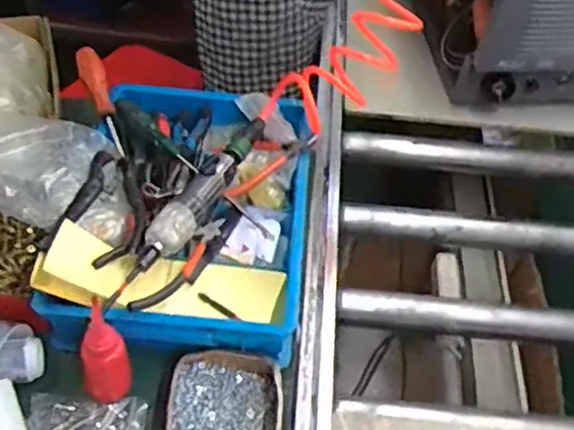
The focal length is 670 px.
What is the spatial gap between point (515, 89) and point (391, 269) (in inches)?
15.63

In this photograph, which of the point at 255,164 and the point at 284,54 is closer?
the point at 255,164

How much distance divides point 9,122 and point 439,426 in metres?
0.617

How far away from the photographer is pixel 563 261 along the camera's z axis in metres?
1.310

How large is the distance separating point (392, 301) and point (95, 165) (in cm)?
40.5

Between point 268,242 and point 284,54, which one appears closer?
point 268,242

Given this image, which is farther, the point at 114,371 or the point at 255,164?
the point at 255,164

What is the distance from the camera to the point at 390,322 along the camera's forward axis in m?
0.857

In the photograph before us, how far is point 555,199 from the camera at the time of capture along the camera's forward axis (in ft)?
4.319

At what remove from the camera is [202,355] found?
0.715 metres

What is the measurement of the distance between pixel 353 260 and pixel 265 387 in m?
0.545

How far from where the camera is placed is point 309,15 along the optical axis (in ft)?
3.657

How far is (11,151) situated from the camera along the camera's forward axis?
771 millimetres

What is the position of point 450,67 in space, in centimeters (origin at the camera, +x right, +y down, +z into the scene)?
(26.6, -24.1, 110.5)

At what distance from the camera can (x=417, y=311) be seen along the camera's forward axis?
0.850 meters

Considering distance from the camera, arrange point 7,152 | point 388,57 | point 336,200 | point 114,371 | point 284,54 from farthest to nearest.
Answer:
point 284,54, point 336,200, point 388,57, point 7,152, point 114,371

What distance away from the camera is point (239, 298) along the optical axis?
0.741 m

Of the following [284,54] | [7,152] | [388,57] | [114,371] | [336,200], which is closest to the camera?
[114,371]

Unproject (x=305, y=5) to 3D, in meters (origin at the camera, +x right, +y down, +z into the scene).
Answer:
(0.029, -0.339, 1.089)

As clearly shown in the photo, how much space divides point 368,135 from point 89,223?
1.606 ft

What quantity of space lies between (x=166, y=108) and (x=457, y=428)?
539 millimetres

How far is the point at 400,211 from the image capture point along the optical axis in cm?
95.9

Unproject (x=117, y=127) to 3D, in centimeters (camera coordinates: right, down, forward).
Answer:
(-22.1, -11.4, 86.9)
